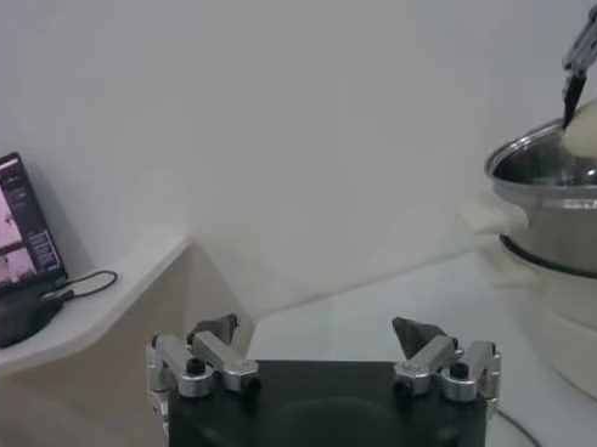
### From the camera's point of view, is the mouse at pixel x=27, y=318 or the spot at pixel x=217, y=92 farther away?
the spot at pixel x=217, y=92

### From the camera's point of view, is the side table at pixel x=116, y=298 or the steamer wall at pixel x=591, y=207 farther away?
the side table

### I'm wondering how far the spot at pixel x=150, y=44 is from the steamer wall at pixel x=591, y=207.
66.1 centimeters

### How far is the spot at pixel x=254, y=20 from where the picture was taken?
63.7 centimeters

